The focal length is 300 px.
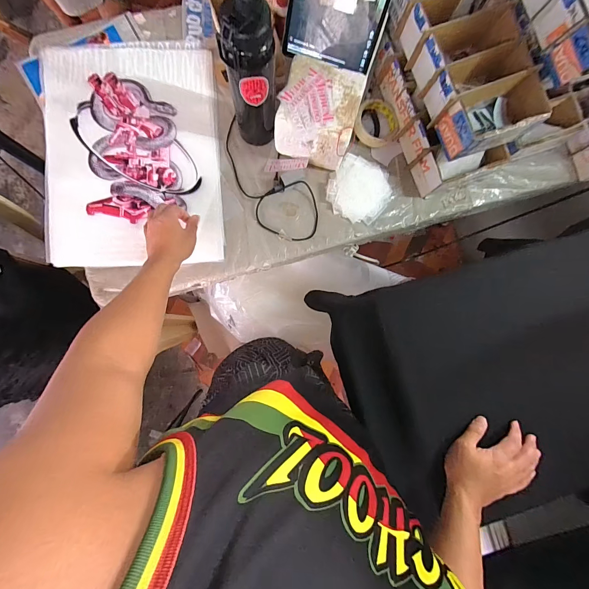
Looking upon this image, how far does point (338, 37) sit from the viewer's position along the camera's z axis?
0.520 m

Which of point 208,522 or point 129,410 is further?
point 129,410

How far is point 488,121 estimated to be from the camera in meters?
0.558

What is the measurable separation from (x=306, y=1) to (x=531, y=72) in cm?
40.1

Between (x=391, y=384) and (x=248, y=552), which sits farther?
(x=391, y=384)

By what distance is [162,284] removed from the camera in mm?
450

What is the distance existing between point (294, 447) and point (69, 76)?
32.33 inches

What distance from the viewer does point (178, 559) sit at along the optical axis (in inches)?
5.19

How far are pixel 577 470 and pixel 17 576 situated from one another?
2.790 ft

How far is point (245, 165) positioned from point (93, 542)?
63.1cm

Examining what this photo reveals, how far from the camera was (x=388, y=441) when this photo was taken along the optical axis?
468 millimetres

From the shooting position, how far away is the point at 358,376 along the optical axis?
50.2 cm

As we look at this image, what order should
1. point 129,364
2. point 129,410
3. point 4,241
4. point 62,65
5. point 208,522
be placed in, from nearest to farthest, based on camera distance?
point 208,522, point 129,410, point 129,364, point 62,65, point 4,241

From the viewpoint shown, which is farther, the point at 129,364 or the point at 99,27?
the point at 99,27

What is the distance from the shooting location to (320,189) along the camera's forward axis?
62.8 cm

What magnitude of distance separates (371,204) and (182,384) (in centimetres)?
109.7

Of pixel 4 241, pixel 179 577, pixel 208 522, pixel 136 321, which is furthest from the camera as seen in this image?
pixel 4 241

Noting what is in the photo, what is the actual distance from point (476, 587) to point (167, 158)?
847 millimetres

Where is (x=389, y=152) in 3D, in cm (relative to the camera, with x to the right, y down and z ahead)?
(20.9, -31.3, 65.5)

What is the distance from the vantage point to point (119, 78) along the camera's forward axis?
2.021ft

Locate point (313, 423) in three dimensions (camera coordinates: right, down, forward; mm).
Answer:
(18, 123, 283)

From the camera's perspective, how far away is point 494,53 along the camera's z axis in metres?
0.529

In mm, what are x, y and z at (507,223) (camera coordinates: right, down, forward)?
(691, -230, 960)
